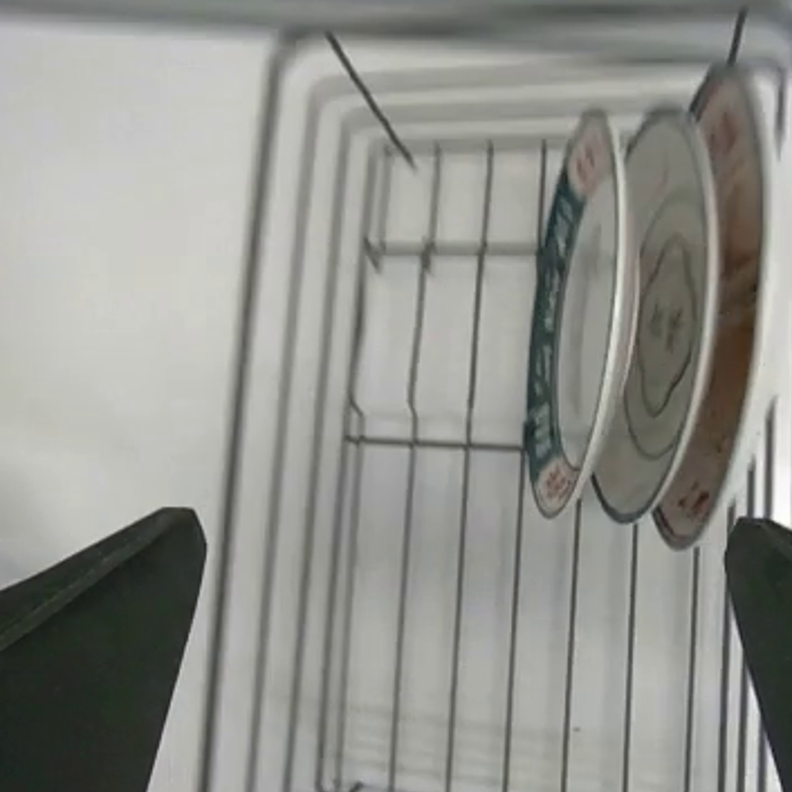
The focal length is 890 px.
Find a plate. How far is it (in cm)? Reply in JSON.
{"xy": [669, 173], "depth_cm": 31.2}
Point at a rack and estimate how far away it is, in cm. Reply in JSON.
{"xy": [494, 703], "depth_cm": 45.5}
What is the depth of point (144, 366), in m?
0.518
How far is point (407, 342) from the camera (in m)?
0.485
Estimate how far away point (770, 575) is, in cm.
12.8
